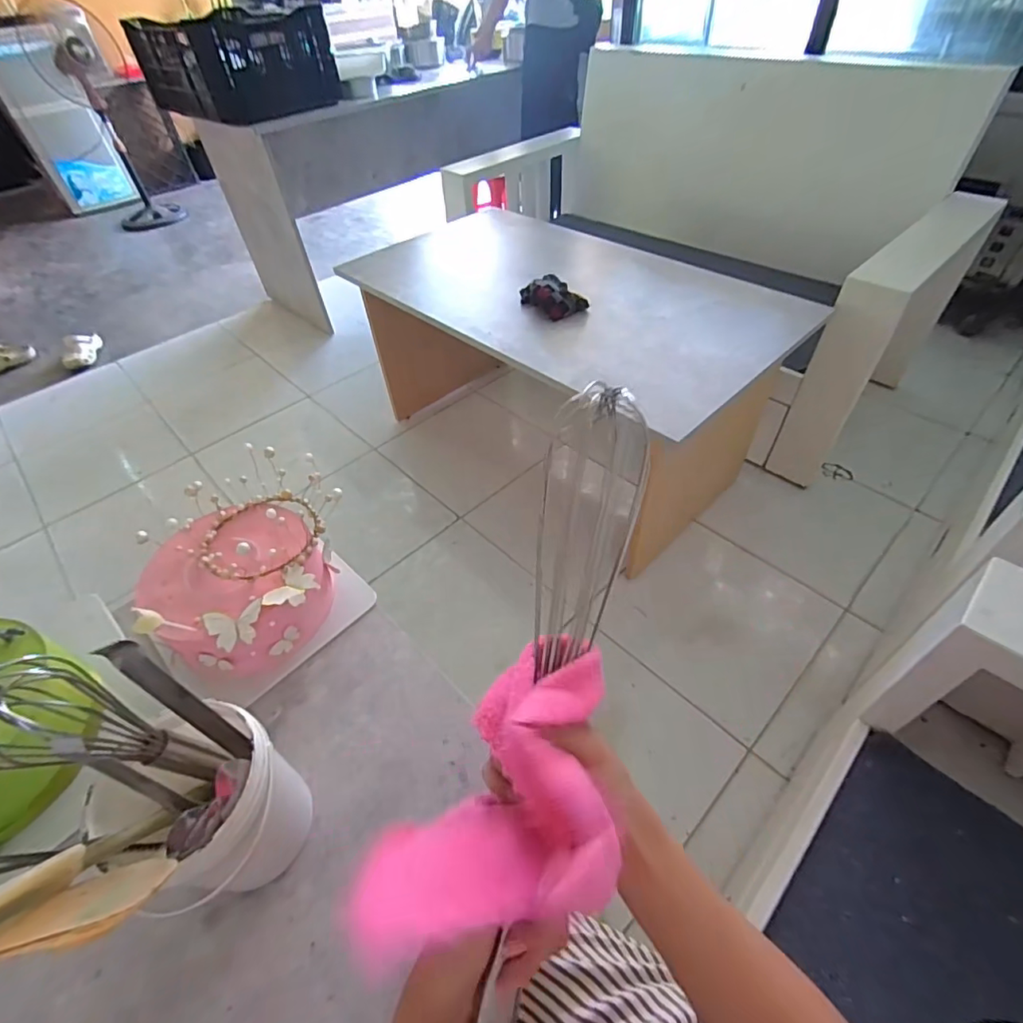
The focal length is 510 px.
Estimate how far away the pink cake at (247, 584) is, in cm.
55.1
